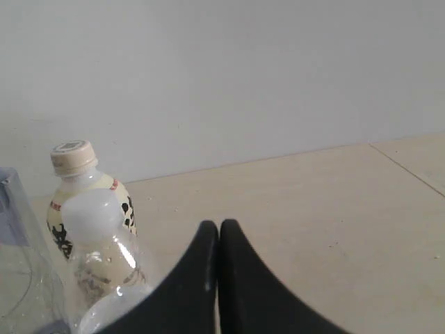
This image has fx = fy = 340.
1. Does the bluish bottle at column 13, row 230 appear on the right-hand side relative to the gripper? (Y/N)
N.
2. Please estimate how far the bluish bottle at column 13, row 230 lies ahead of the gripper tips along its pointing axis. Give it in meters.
The forward distance from the fingertips along the gripper's pointing direction to the bluish bottle at column 13, row 230 is 0.128 m.
